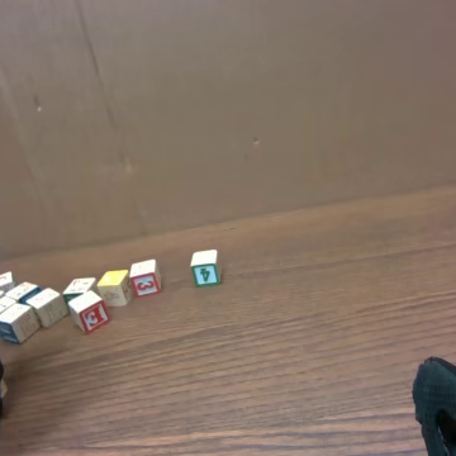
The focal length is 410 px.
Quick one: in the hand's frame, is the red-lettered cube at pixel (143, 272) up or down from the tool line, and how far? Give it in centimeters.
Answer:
17.8 cm down
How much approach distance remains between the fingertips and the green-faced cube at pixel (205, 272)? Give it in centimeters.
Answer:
34.0 cm
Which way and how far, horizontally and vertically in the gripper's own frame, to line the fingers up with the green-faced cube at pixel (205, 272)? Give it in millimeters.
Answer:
17 mm to the left, then 176 mm down
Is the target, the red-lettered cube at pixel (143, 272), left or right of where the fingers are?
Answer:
left
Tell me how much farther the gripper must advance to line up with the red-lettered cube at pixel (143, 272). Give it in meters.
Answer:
0.342 m
